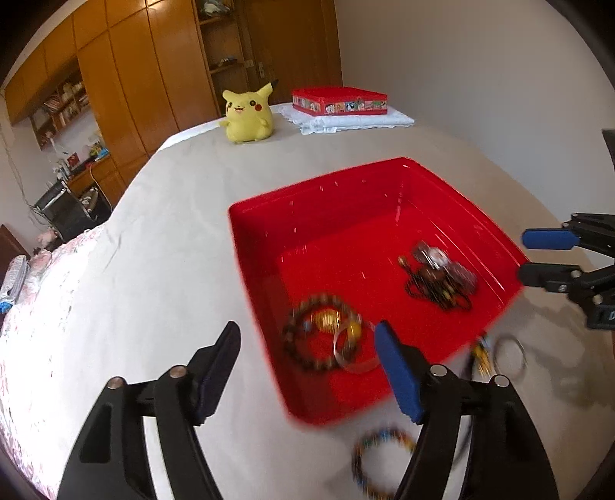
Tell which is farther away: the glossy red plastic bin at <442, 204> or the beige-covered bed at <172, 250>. The beige-covered bed.
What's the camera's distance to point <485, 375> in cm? About 15.5 cm from the camera.
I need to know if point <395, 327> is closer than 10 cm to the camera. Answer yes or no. no
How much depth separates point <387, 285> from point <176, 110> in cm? Estimated 118.4 cm.
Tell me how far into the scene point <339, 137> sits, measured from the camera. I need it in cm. Approximately 51.1 cm.
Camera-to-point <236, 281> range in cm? About 26.0 cm.
